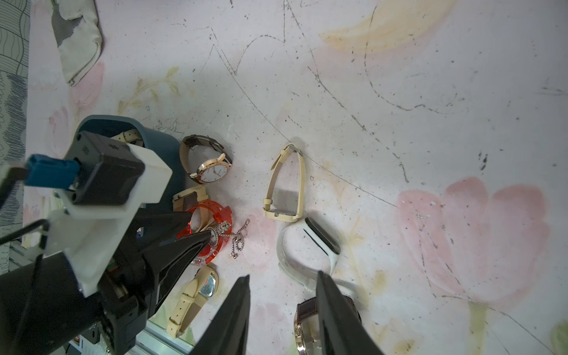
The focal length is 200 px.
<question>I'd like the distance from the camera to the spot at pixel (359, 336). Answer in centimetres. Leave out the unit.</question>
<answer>6.0</answer>
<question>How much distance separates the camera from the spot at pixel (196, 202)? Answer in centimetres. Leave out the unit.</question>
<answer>25.9</answer>
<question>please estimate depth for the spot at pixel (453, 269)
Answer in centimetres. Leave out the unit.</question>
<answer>17.5</answer>
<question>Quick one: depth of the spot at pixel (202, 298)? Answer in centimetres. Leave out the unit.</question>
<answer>25.9</answer>
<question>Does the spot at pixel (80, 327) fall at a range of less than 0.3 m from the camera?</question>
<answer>yes</answer>
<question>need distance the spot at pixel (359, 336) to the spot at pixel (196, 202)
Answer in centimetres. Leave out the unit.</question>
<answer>24.0</answer>
